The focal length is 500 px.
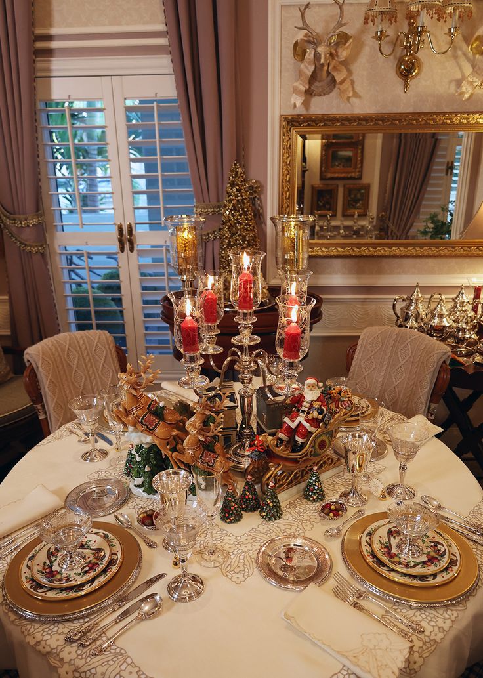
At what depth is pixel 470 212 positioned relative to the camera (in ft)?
9.63

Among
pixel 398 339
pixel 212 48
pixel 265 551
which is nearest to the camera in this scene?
pixel 265 551

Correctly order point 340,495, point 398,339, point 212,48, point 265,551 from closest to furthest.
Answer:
point 265,551 → point 340,495 → point 398,339 → point 212,48

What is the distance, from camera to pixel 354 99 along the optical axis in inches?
109

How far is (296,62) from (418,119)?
0.74 m

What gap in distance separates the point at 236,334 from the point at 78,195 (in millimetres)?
1447

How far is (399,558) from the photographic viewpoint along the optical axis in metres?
1.13

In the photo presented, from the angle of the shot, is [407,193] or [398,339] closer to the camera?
[398,339]

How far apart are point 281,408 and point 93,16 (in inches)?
100

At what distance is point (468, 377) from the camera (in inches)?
93.9

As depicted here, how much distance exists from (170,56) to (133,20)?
0.87ft

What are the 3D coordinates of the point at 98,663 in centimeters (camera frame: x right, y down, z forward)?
(-26, 59, 92)

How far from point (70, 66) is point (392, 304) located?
2336 millimetres

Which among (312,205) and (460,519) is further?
(312,205)

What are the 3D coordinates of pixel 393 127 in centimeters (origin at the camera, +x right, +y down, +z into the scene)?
(84, -118, 279)

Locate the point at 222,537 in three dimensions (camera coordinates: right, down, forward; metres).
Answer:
(-0.05, 0.49, 1.23)

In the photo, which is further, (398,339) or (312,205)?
(312,205)

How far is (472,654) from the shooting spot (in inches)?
44.5

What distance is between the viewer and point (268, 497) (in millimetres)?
1283

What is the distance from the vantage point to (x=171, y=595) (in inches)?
41.8

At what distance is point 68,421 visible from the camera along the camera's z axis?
202cm

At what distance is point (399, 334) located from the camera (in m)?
2.14

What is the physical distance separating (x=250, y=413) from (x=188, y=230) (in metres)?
1.20
